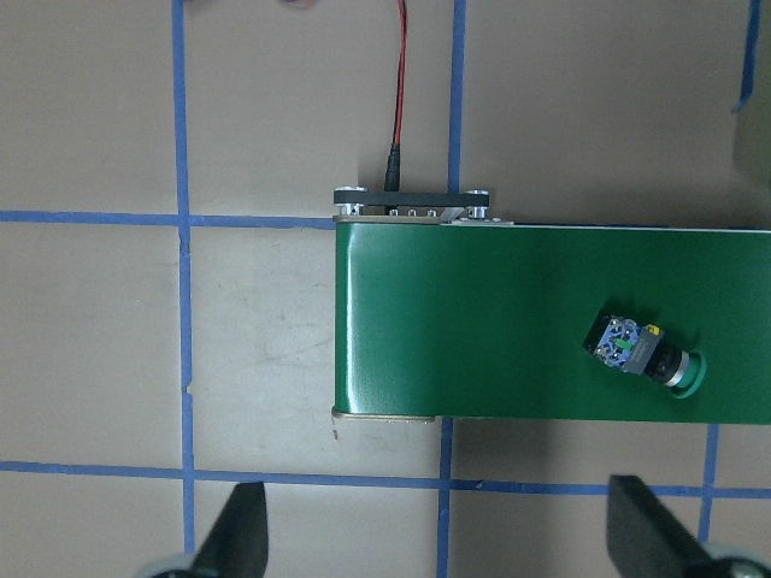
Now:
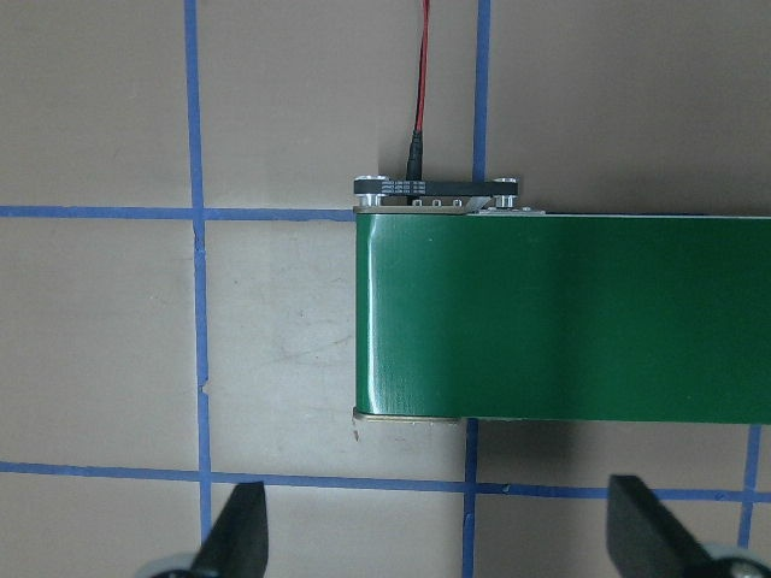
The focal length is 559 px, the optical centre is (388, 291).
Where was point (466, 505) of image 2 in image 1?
[441, 501]
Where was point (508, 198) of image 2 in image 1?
[481, 209]
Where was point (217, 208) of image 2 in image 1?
[202, 215]
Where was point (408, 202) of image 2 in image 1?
[386, 212]
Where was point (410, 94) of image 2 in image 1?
[388, 108]
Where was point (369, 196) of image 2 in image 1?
[348, 206]
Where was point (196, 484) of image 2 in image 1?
[180, 482]
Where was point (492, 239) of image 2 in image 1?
[464, 247]
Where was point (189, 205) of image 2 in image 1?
[175, 211]
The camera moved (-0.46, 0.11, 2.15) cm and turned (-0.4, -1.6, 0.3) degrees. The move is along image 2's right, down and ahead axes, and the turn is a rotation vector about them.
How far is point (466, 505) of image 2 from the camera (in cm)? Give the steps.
Match in image 1: (441, 501)
Lens distortion: small
With the camera's turn undone = (441, 501) rotated by (0.4, 1.6, -0.3) degrees = (458, 497)
Shift in x = 458 - 466 = -8 px, too small to triangulate
Estimated depth ≈ 49.8 cm
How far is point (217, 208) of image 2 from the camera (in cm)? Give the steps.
Match in image 1: (202, 215)
Lens distortion: small
With the camera's turn undone = (202, 215) rotated by (0.4, 1.6, -0.3) degrees = (219, 213)
Shift in y = 213 - 208 = 5 px, too small to triangulate
Estimated depth ≈ 47.9 cm
